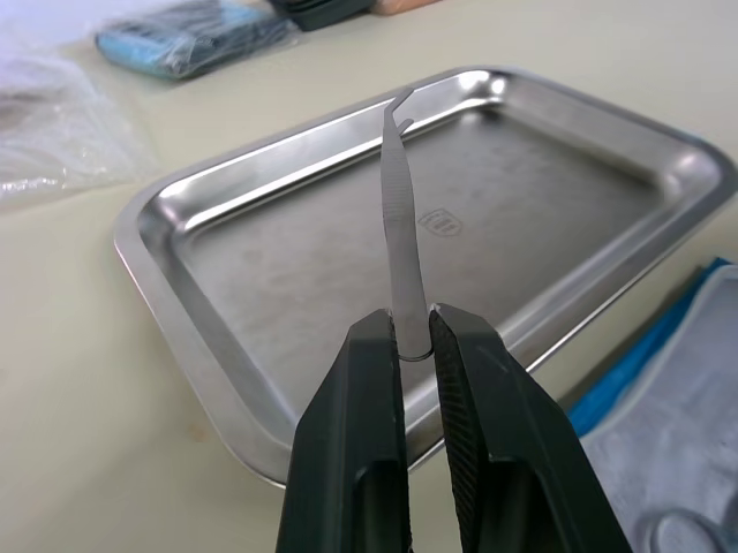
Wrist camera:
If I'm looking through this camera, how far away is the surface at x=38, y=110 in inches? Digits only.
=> 15.0
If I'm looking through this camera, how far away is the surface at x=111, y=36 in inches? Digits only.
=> 16.1
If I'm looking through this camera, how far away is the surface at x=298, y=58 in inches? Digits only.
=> 17.6
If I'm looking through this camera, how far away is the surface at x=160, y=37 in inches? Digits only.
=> 15.4
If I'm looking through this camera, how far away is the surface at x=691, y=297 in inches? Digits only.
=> 7.9
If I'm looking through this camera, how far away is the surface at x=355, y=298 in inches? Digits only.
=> 8.5
